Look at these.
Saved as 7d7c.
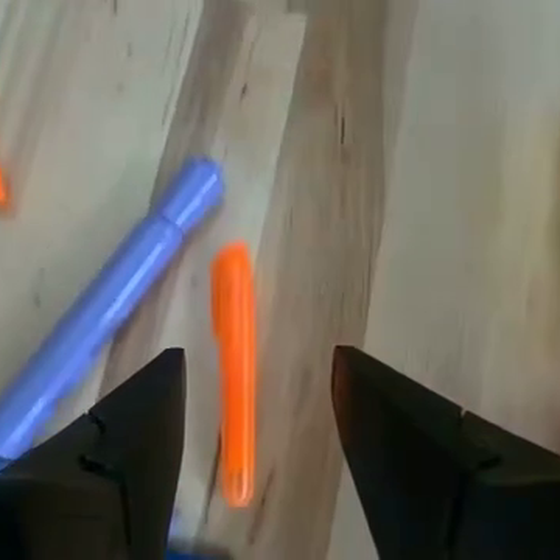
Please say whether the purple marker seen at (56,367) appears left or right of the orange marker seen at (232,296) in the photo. left
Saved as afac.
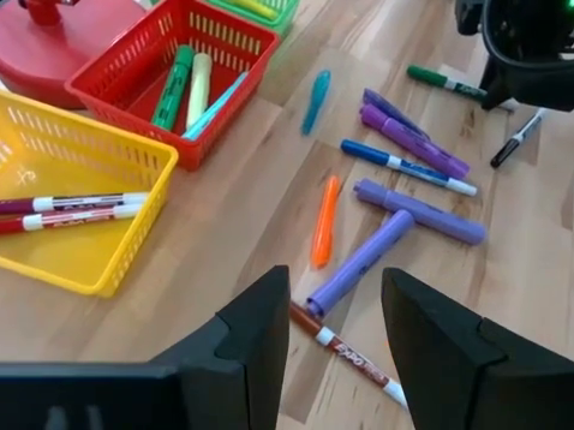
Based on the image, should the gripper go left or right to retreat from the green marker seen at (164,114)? right
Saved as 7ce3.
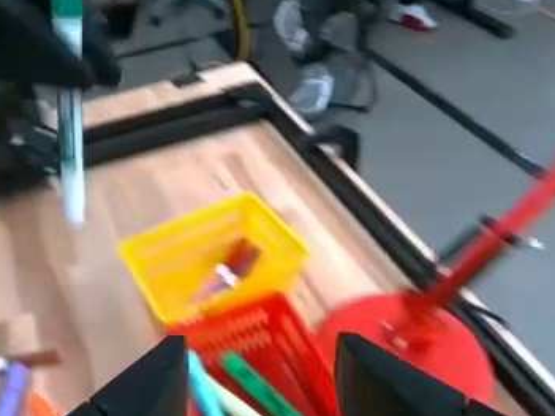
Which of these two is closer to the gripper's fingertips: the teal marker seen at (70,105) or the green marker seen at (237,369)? teal marker
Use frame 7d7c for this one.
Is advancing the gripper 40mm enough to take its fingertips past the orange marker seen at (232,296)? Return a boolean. False
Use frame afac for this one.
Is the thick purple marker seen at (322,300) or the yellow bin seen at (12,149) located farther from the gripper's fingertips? yellow bin
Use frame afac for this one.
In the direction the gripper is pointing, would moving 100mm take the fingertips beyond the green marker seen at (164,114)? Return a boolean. False
